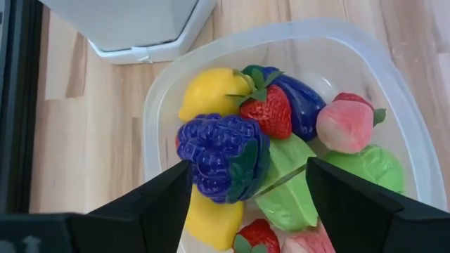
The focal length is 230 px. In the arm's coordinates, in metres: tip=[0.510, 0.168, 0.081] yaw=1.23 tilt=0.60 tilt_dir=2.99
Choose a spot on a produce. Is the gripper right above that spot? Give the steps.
Produce: pixel (223, 143)
Where the gripper would land: (248, 168)
Offset right in the image ~ -0.012 m
Offset up in the image ~ 0.012 m
Image right, in the arm's axes = (cos(yaw), sin(yaw)) = (cos(1.23), sin(1.23)) = (0.334, 0.942)
Image up, in the arm's axes = (-sin(yaw), cos(yaw)) = (-0.942, 0.334)
Move = offset right * image right + offset up * image up = -0.012 * (0.334, 0.942) + 0.012 * (-0.942, 0.334) = (-0.015, -0.007) m
Target = tip + move = (0.510, 0.168) + (-0.015, -0.007) = (0.495, 0.161) m
Length of the move = sqrt((-0.015)**2 + (-0.007)**2) = 0.017 m
Lined up (within 0.02 m)? 0.017 < 0.02, so yes
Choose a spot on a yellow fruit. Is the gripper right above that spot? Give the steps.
Yellow fruit: pixel (218, 81)
Where the gripper would land: (248, 168)
Offset right in the image ~ -0.020 m
Offset up in the image ~ 0.059 m
Image right, in the arm's axes = (cos(yaw), sin(yaw)) = (cos(1.23), sin(1.23)) = (0.334, 0.942)
Image up, in the arm's axes = (-sin(yaw), cos(yaw)) = (-0.942, 0.334)
Move = offset right * image right + offset up * image up = -0.020 * (0.334, 0.942) + 0.059 * (-0.942, 0.334) = (-0.062, 0.001) m
Target = tip + move = (0.510, 0.168) + (-0.062, 0.001) = (0.448, 0.169) m
Length of the move = sqrt((-0.062)**2 + 0.001**2) = 0.062 m
Lined up (within 0.02 m)? 0.062 >= 0.02, so no
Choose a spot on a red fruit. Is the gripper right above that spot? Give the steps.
Red fruit: pixel (256, 232)
Where the gripper would land: (248, 168)
Offset right in the image ~ 0.003 m
Offset up in the image ~ -0.037 m
Image right, in the arm's axes = (cos(yaw), sin(yaw)) = (cos(1.23), sin(1.23)) = (0.334, 0.942)
Image up, in the arm's axes = (-sin(yaw), cos(yaw)) = (-0.942, 0.334)
Move = offset right * image right + offset up * image up = 0.003 * (0.334, 0.942) + (-0.037) * (-0.942, 0.334) = (0.036, -0.010) m
Target = tip + move = (0.510, 0.168) + (0.036, -0.010) = (0.546, 0.158) m
Length of the move = sqrt(0.036**2 + (-0.010)**2) = 0.037 m
Lined up (within 0.02 m)? 0.037 >= 0.02, so no
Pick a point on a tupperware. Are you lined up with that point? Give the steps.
Tupperware: pixel (325, 53)
Where the gripper would land: (248, 168)
Offset right in the image ~ 0.065 m
Offset up in the image ~ 0.103 m
Image right, in the arm's axes = (cos(yaw), sin(yaw)) = (cos(1.23), sin(1.23)) = (0.334, 0.942)
Image up, in the arm's axes = (-sin(yaw), cos(yaw)) = (-0.942, 0.334)
Move = offset right * image right + offset up * image up = 0.065 * (0.334, 0.942) + 0.103 * (-0.942, 0.334) = (-0.075, 0.096) m
Target = tip + move = (0.510, 0.168) + (-0.075, 0.096) = (0.435, 0.264) m
Length of the move = sqrt((-0.075)**2 + 0.096**2) = 0.122 m
Lined up (within 0.02 m)? 0.122 >= 0.02, so no
